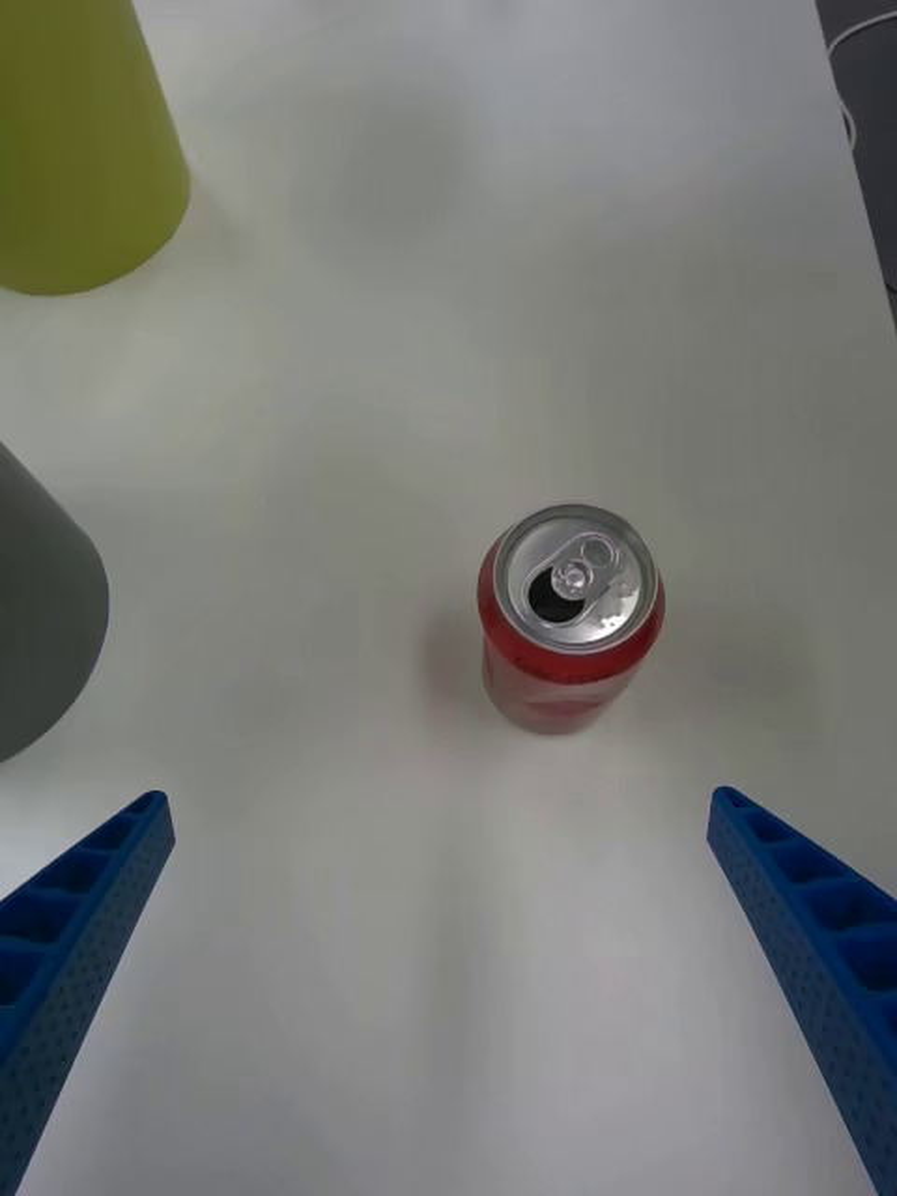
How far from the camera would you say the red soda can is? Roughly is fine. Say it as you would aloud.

twenty-five centimetres

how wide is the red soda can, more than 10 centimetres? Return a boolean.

false

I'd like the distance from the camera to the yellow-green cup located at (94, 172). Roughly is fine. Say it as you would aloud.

forty-one centimetres

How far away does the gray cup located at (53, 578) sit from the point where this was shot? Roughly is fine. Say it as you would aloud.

thirty-four centimetres

